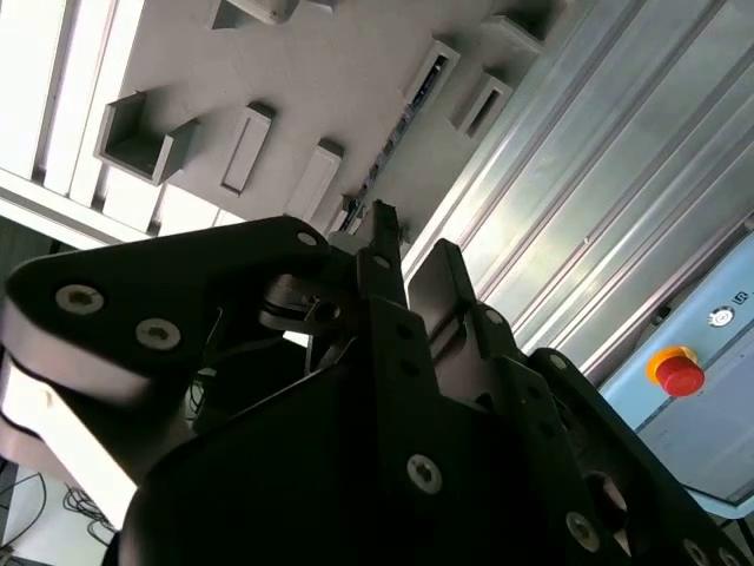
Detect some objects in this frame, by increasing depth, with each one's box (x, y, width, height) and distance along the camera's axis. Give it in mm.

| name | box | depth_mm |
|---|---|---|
| gray plastic block | [483, 15, 60, 39] | 228 |
| gray plastic block | [404, 39, 57, 71] | 246 |
| gray plastic block | [452, 73, 60, 66] | 264 |
| gray plastic block | [95, 92, 103, 94] | 276 |
| gray plastic block | [220, 103, 55, 92] | 281 |
| gray plastic block | [286, 139, 58, 84] | 292 |
| gray plastic block | [315, 195, 40, 41] | 299 |
| red emergency stop button | [647, 347, 58, 50] | 329 |
| blue control panel | [601, 235, 153, 284] | 393 |

